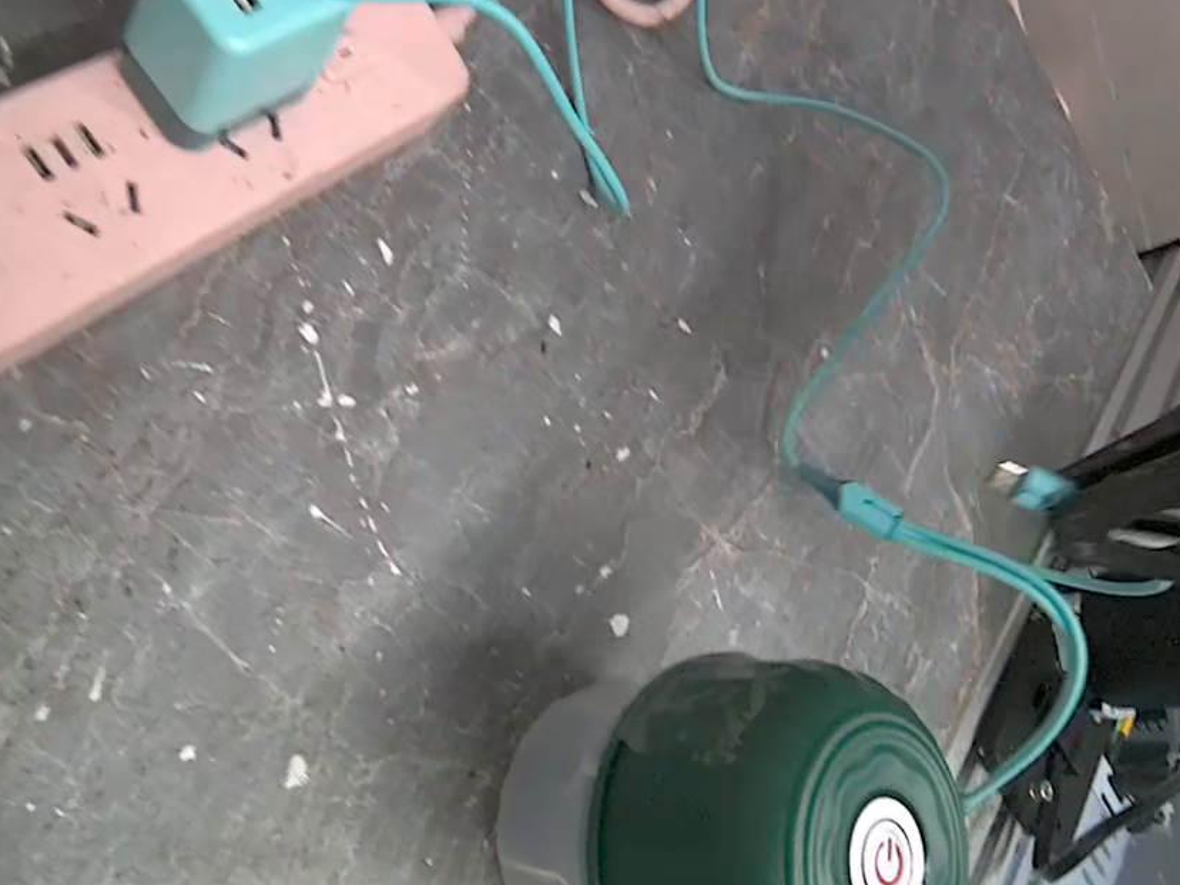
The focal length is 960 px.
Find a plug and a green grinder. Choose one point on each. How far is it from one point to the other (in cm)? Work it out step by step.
Plug: at (235, 30), depth ≈ 19.9 cm
Green grinder: at (730, 814), depth ≈ 20.4 cm
Gap in the image plane ≈ 18.5 cm
Depth gap = 20.4 − 19.9 = 0.5 cm
Distance = √(gap in the image plane² + depth gap²) = √(18.5² + 0.5²) = 18.5 cm
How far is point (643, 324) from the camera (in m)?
0.349
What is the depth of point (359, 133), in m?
0.261
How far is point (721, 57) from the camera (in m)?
0.401
